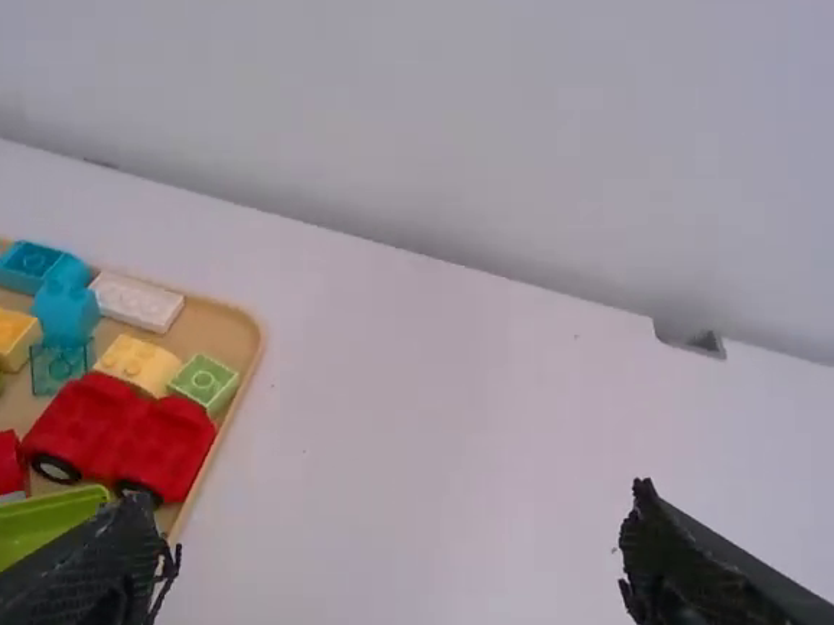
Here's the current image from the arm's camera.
Do we move right or left to line up with the pale yellow block at (137, 361)?
left
